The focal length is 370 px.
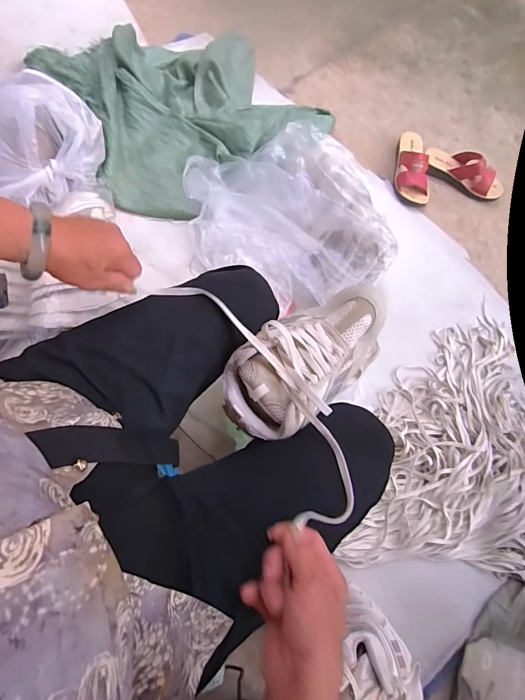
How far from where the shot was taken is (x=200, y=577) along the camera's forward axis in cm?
31.3

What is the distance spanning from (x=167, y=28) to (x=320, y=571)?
1449 millimetres

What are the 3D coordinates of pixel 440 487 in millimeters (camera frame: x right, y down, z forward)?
(345, 266, 712)

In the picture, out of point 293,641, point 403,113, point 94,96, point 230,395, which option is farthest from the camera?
point 403,113

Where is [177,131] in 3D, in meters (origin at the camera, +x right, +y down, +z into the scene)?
(-0.225, -0.579, 0.980)

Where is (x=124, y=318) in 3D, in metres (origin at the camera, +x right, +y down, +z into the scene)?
(-0.149, -0.033, 0.396)

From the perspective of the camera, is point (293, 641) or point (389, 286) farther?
point (389, 286)

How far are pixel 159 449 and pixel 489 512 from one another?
26.42 inches

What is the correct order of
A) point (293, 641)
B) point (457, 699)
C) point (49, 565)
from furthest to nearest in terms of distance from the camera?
point (457, 699), point (293, 641), point (49, 565)

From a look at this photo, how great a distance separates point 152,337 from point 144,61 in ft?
3.548

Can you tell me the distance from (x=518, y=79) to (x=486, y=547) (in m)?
1.439

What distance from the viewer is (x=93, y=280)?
34.5cm

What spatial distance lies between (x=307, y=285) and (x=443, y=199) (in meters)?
0.543

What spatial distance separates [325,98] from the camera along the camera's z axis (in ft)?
3.603

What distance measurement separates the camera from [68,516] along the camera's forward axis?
196mm

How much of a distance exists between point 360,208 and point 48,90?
25.64 inches

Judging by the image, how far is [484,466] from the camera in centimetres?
72.8

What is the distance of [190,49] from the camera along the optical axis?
1.098 meters

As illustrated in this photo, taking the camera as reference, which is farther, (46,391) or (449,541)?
(449,541)

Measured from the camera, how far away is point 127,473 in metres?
0.307

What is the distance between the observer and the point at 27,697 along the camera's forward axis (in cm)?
15.2

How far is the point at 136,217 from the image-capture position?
911 millimetres

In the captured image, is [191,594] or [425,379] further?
[425,379]
